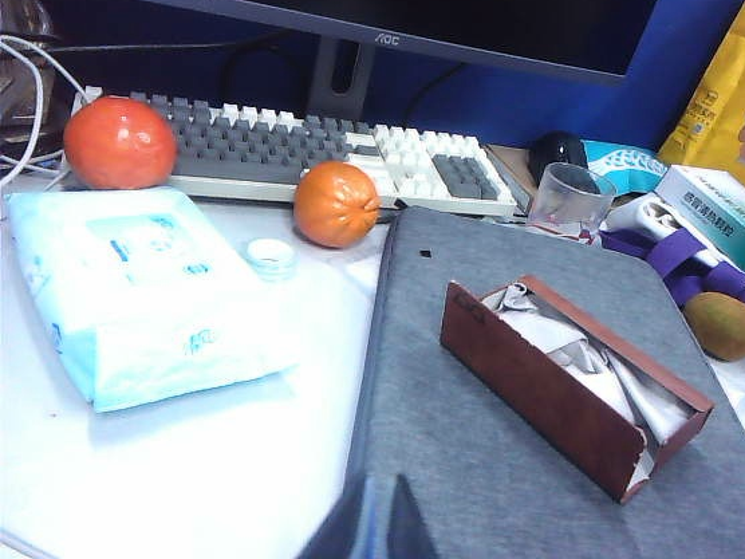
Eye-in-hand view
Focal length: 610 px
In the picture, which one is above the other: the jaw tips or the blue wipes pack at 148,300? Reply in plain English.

In the picture, the blue wipes pack at 148,300 is above the jaw tips.

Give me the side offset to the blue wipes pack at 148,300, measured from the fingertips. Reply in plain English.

Taken left-right from the claw, the blue wipes pack at 148,300 is located 0.168 m left.

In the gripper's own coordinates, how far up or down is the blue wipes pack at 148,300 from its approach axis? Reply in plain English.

The up/down offset of the blue wipes pack at 148,300 from the tool axis, in the end effector's frame, is 0.131 m down.

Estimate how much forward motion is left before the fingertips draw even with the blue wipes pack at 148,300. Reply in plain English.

Moving straight along its axis, the tool tip reaches the level of the blue wipes pack at 148,300 after 0.236 m.

